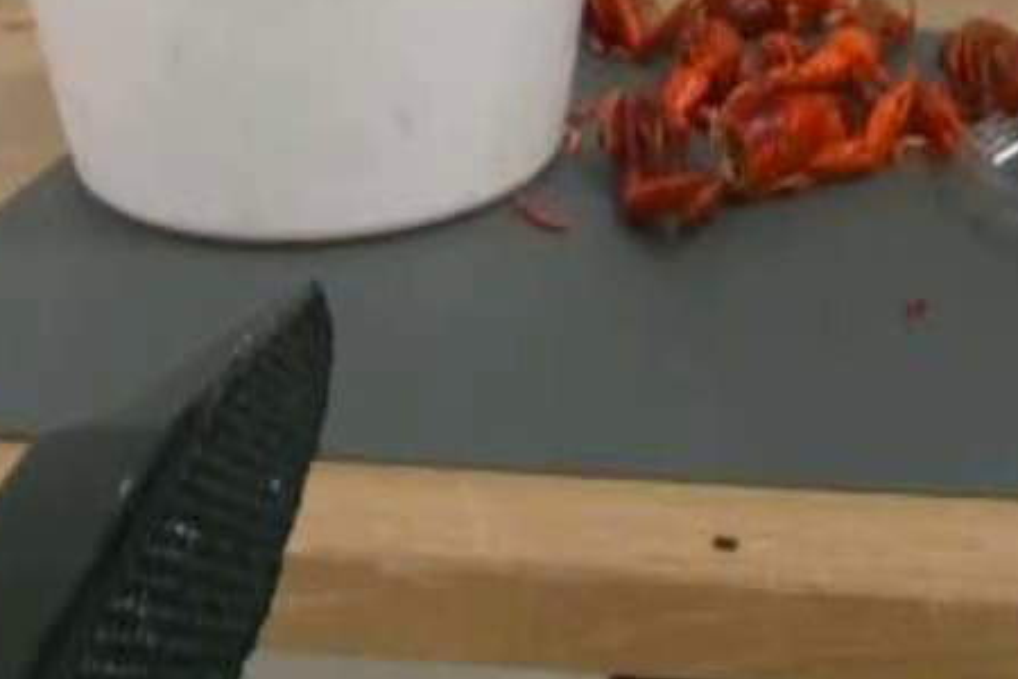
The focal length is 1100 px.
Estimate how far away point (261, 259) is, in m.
0.364
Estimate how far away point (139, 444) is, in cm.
8.7
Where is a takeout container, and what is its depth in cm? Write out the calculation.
Pixel: (308, 5)
Opposite edges: (37, 20), (577, 20)
Size in the image = 577 - 37 = 540 px
True size ≈ 18.0 cm
Depth = focal length · true size / size in the image = 1100 · 18.0 / 540 = 36.7 cm
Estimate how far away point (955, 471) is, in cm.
28.2
